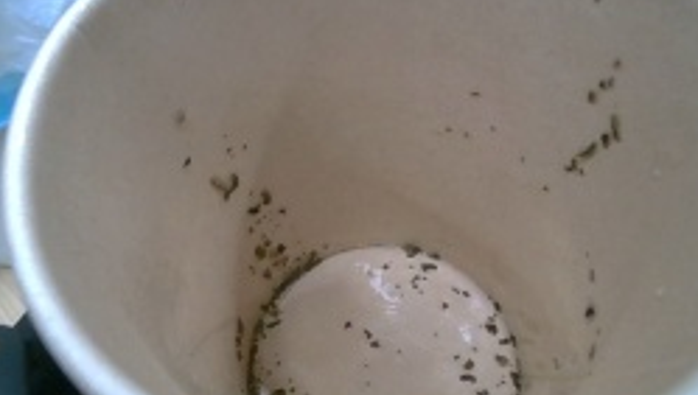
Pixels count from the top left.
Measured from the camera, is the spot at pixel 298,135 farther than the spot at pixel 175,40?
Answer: Yep
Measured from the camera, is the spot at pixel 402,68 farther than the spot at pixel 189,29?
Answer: Yep
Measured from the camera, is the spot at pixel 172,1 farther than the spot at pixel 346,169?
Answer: Nope
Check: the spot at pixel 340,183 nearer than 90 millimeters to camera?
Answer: Nope
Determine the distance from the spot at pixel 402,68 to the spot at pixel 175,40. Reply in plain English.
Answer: Looks like 53 millimeters.
